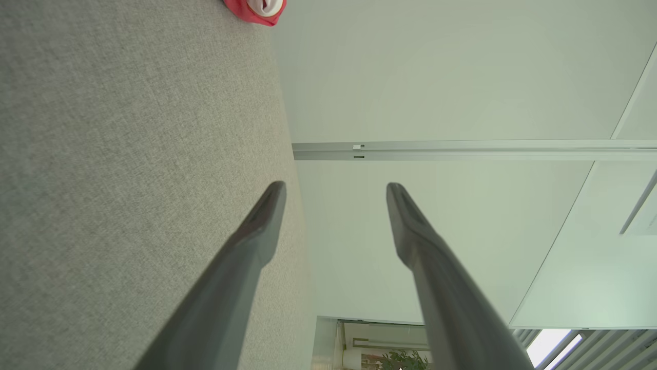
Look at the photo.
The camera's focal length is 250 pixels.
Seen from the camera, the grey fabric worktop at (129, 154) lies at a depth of 14.2 centimetres.
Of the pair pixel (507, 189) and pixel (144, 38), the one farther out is pixel (507, 189).
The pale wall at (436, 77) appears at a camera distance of 66.6 centimetres.
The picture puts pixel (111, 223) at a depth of 13.5 centimetres.
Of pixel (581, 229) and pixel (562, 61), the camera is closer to pixel (562, 61).
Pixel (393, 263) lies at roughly 107.1 centimetres from the camera.
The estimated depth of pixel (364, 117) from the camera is 75.1 centimetres.
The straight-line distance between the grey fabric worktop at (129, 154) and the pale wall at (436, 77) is 70.7 centimetres.
